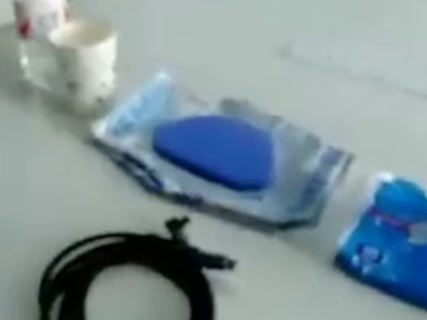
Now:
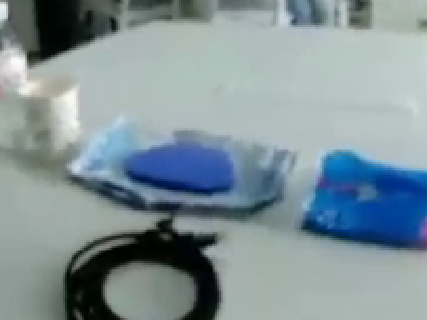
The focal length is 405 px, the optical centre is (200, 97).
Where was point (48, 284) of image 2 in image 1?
[34, 274]
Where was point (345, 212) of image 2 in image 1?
[388, 256]
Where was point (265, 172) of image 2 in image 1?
[309, 179]
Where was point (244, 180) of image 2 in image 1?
[284, 182]
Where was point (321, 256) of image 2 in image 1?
[347, 303]
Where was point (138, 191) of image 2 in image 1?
[160, 173]
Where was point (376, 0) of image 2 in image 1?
out of view
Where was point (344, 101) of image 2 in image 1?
[424, 89]
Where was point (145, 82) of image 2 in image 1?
[210, 25]
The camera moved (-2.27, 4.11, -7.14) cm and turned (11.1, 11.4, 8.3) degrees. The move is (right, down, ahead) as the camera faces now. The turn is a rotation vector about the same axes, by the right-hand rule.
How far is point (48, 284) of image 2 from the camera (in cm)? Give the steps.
Match in image 1: (34, 274)
Lens distortion: too large to triangulate
Depth: about 25.4 cm
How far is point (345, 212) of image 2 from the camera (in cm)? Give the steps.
Match in image 1: (388, 256)
Lens distortion: too large to triangulate
Depth: about 30.3 cm
